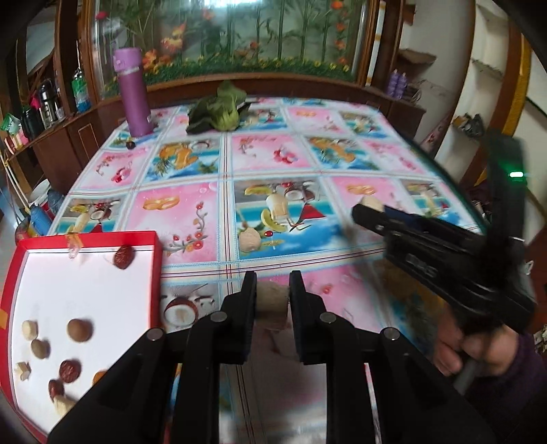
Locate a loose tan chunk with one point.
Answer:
(248, 239)

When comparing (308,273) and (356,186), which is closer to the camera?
(308,273)

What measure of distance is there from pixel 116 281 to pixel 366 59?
65.20 inches

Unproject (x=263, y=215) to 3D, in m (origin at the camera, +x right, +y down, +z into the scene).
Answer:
(-0.009, -0.011, 0.249)

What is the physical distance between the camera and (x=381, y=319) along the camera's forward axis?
0.558 feet

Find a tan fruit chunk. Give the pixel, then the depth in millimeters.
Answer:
(271, 302), 105 millimeters

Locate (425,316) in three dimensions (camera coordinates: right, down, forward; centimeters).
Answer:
(16.9, 10.0, 16.8)

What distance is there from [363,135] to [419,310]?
42.6cm

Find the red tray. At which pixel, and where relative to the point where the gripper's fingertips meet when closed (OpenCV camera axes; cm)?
(157,273), offset (-10.8, 1.1, 4.7)

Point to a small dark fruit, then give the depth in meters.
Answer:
(130, 144), 0.341 meters

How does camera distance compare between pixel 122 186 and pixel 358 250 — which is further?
pixel 122 186

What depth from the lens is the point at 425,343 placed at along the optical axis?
0.15 meters

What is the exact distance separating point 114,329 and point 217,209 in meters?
0.18

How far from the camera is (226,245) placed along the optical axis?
0.22 metres

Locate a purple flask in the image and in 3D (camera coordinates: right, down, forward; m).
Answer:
(133, 92), at (-0.294, -0.283, 0.308)

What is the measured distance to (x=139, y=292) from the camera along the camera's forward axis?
16.7 cm

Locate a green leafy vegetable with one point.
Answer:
(217, 112)

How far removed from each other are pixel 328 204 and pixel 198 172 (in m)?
0.19

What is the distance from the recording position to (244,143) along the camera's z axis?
36.4 cm

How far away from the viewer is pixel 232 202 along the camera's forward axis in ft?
0.85

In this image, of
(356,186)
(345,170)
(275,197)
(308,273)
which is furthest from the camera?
(345,170)

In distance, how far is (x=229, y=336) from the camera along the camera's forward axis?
6.9cm

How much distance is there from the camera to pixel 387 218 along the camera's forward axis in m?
0.15
